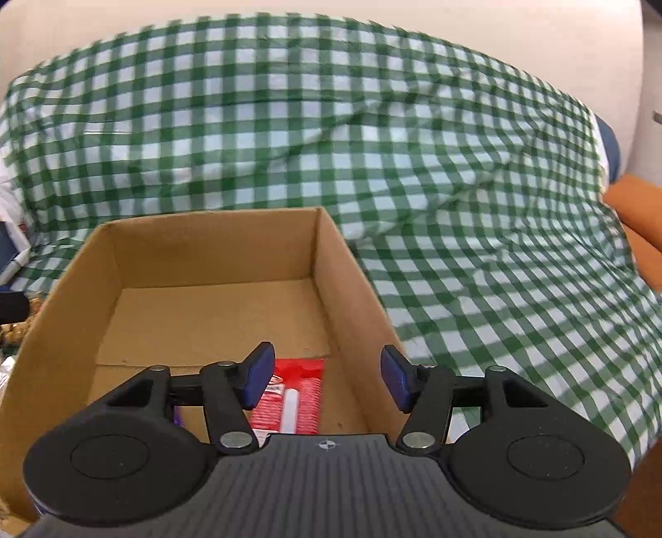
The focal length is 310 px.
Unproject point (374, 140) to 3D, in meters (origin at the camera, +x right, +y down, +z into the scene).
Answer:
(0.090, -0.270, 0.563)

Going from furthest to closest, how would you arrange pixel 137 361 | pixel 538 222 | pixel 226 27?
pixel 538 222 → pixel 226 27 → pixel 137 361

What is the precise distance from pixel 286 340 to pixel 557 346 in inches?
15.92

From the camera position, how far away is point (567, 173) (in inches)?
27.48

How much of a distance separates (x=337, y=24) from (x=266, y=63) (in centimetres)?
17.8

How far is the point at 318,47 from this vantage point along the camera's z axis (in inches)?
19.06

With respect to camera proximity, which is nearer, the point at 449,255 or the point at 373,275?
the point at 373,275

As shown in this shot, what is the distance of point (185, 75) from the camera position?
17.60 inches

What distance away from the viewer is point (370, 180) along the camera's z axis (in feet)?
1.828

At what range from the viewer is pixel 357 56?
50.5cm

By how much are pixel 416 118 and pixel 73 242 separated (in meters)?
0.753

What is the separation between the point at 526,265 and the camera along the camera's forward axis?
0.554 metres

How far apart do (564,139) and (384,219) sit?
723mm

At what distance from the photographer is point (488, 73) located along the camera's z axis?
1.857ft

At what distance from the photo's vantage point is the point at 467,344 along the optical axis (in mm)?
374

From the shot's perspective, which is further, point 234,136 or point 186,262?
point 234,136

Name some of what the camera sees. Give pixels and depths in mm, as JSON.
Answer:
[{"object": "cardboard box", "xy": [199, 265], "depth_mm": 360}, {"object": "glossy red packet", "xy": [298, 397], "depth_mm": 247}]

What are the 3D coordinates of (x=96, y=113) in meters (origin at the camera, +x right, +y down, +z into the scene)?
(-0.460, -0.326, 0.416)
